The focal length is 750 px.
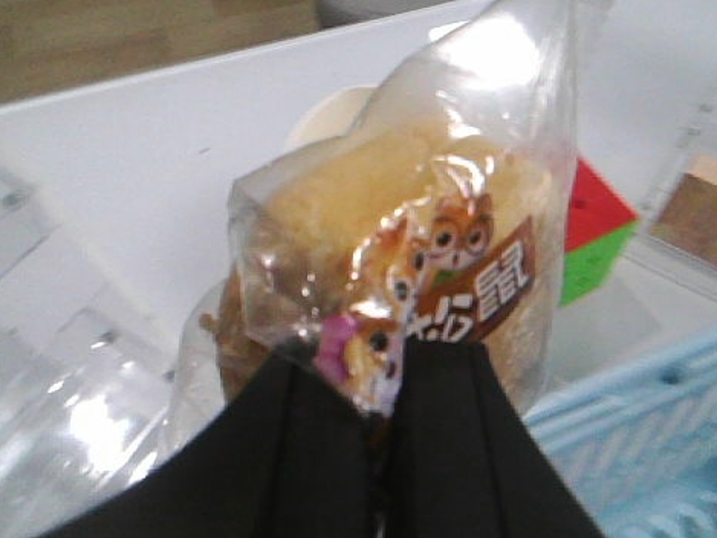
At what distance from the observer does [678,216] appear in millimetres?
571

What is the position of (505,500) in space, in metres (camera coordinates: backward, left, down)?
(-0.080, -0.015, 0.024)

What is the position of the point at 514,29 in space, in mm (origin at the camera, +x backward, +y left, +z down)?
(-141, -30, -46)

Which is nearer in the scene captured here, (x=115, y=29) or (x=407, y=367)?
(x=407, y=367)

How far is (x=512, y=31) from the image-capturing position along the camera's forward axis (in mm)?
141

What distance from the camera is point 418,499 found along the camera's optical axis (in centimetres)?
8.0

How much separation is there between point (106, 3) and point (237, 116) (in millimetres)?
1550

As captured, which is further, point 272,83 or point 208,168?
point 272,83

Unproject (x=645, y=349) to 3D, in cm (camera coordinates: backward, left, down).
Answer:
(-55.6, -21.3, 5.9)

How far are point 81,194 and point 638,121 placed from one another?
0.494m

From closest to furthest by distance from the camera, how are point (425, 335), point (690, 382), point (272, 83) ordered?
point (425, 335) < point (690, 382) < point (272, 83)

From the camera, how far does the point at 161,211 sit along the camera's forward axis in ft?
2.014

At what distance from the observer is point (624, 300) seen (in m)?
0.579

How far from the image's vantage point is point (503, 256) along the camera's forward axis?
12.8 cm

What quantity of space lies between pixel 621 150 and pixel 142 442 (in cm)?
46.1

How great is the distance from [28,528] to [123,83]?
390 millimetres

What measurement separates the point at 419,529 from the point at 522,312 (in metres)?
0.068

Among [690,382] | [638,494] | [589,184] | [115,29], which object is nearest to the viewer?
[690,382]

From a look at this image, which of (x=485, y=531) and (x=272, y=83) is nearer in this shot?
(x=485, y=531)

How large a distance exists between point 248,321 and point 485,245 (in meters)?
0.041

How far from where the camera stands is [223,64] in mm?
708

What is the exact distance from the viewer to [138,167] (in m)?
0.637

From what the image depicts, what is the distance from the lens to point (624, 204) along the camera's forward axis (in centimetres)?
51.2
